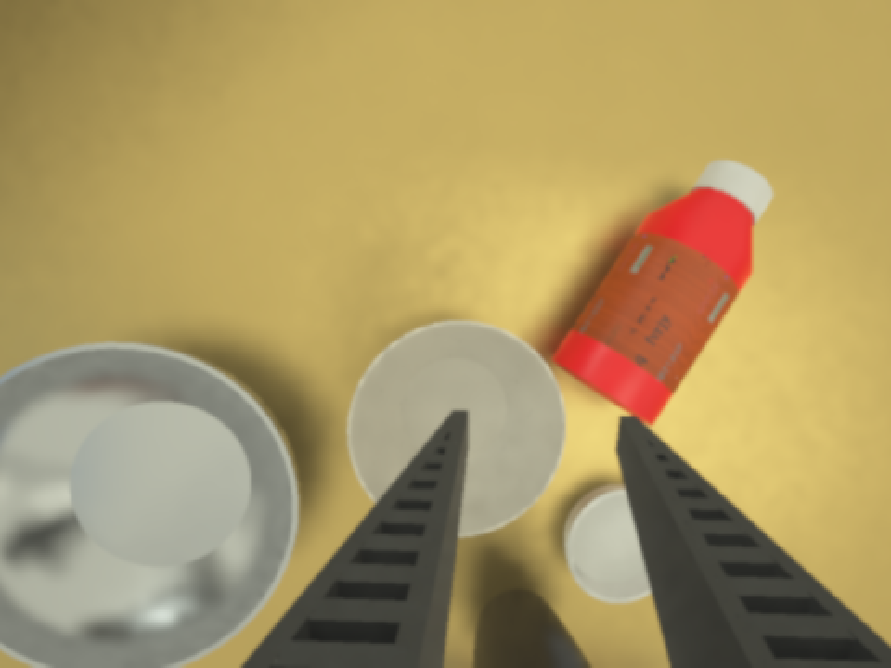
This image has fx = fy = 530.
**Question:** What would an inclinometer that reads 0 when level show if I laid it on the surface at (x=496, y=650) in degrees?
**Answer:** 84

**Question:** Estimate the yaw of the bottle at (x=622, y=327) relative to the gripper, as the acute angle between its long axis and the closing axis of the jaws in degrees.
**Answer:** 58

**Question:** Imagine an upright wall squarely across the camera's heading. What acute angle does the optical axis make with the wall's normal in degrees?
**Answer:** 86

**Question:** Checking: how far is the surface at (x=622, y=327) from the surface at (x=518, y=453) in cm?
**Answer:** 7

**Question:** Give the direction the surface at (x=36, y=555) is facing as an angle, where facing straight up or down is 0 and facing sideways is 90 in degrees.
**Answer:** 40

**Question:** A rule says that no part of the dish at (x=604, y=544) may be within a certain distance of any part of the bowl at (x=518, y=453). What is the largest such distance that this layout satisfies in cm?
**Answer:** 3

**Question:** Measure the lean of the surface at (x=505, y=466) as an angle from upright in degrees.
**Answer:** 37

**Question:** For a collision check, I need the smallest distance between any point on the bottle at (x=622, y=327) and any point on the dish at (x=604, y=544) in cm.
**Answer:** 3

